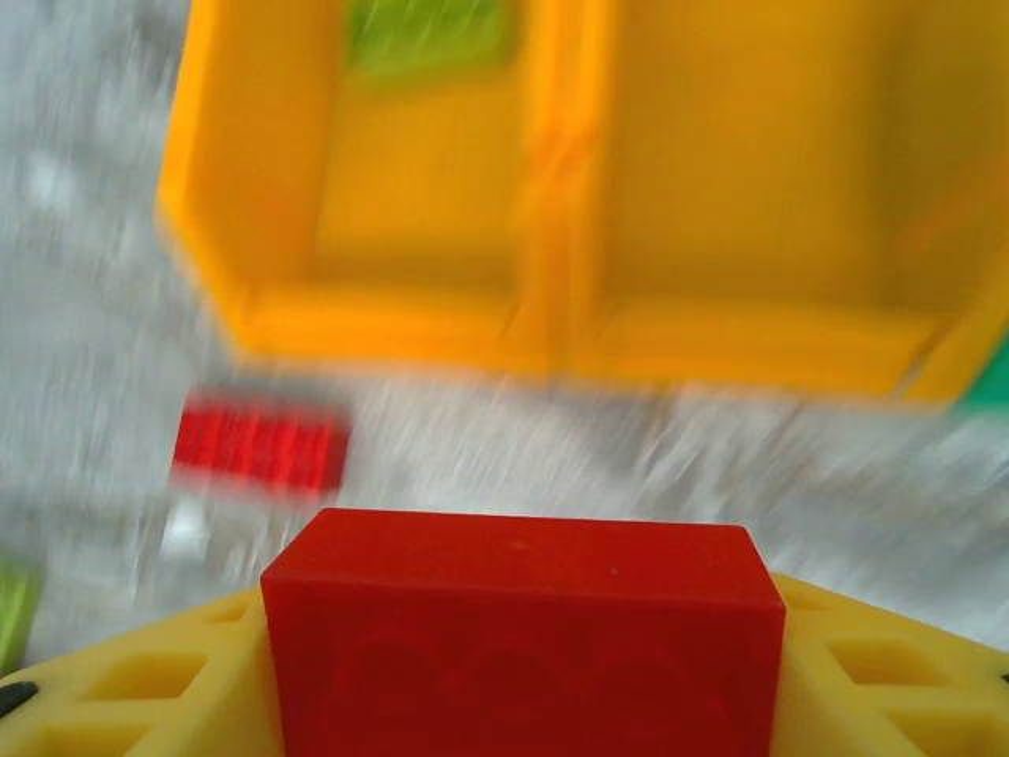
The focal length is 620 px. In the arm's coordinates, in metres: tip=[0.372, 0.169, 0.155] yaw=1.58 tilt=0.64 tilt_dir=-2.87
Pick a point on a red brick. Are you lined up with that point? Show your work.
Red brick: pixel (521, 631)
Where the gripper would land if it went straight down: (513, 612)
Gap right in the picture: about 0.006 m
Gap up in the picture: about 0.004 m
Picture right, in the arm's axes = (cos(yaw), sin(yaw)) = (cos(1.58), sin(1.58)) = (-0.009, 1.000)
Picture up, in the arm's axes = (-sin(yaw), cos(yaw)) = (-1.000, -0.009)
Move = gap right * picture right + gap up * picture up = 0.006 * (-0.009, 1.000) + 0.004 * (-1.000, -0.009) = (-0.004, 0.006) m
Target = tip + move = (0.372, 0.169) + (-0.004, 0.006) = (0.368, 0.175) m
Distance to move = sqrt((-0.004)^2 + 0.006^2) = 0.007 m
Lined up (within 0.02 m)? 0.007 < 0.02, so yes
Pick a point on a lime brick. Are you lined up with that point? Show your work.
Lime brick: pixel (426, 32)
Where the gripper would land if it went straight down: (513, 612)
Gap right in the picture: about -0.050 m
Gap up in the picture: about 0.191 m
Picture right, in the arm's axes = (cos(yaw), sin(yaw)) = (cos(1.58), sin(1.58)) = (-0.009, 1.000)
Picture up, in the arm's axes = (-sin(yaw), cos(yaw)) = (-1.000, -0.009)
Move = gap right * picture right + gap up * picture up = -0.050 * (-0.009, 1.000) + 0.191 * (-1.000, -0.009) = (-0.191, -0.052) m
Target = tip + move = (0.372, 0.169) + (-0.191, -0.052) = (0.181, 0.117) m
Distance to move = sqrt((-0.191)^2 + (-0.052)^2) = 0.198 m
Lined up (within 0.02 m)? 0.198 >= 0.02, so no
